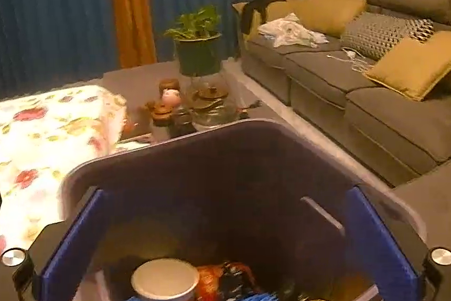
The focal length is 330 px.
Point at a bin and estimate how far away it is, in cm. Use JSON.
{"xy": [246, 192], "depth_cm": 36.1}
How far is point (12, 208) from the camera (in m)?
0.299
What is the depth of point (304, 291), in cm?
33.0
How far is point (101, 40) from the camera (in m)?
2.956
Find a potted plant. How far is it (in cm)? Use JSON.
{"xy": [196, 33], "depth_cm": 134.2}
